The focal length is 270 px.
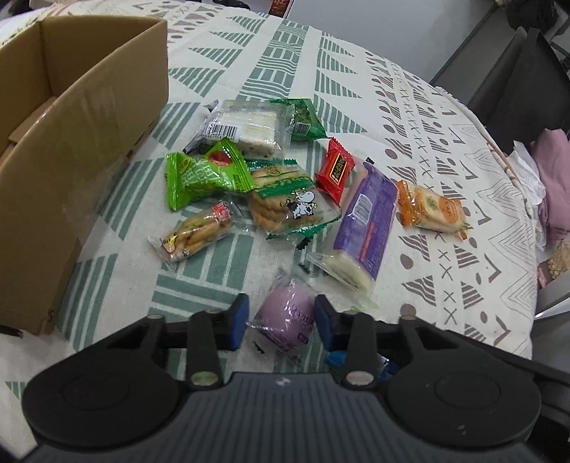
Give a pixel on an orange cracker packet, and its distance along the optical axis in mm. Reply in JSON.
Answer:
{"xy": [433, 208], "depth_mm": 224}

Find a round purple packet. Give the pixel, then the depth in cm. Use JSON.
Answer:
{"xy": [289, 317], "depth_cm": 13.1}

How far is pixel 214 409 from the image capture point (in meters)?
0.05

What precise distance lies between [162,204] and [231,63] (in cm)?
22.2

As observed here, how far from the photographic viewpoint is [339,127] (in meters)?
0.27

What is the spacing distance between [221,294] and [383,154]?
230 millimetres

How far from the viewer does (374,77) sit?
0.36 metres

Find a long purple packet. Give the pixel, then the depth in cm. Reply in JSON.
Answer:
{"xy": [367, 221], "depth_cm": 18.2}

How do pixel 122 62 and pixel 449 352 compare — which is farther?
pixel 122 62

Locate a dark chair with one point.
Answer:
[517, 82]

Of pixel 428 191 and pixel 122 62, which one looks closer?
pixel 122 62

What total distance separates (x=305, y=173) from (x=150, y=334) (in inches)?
5.91

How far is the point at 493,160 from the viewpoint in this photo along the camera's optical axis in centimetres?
34.9

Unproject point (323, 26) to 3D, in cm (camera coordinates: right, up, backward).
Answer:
(22.1, 113.6, -108.0)

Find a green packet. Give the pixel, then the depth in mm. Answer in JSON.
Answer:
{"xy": [203, 175], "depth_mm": 157}

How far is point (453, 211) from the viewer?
235 mm

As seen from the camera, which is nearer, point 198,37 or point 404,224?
point 404,224

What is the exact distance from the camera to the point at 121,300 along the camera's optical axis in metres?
0.13

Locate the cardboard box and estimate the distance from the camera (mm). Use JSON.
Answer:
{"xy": [71, 142], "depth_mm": 86}

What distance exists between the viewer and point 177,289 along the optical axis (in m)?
0.15

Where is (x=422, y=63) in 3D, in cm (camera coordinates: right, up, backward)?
(79.7, 98.7, -110.9)

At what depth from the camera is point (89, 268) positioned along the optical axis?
13.0 cm

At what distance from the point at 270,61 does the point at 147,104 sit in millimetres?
226
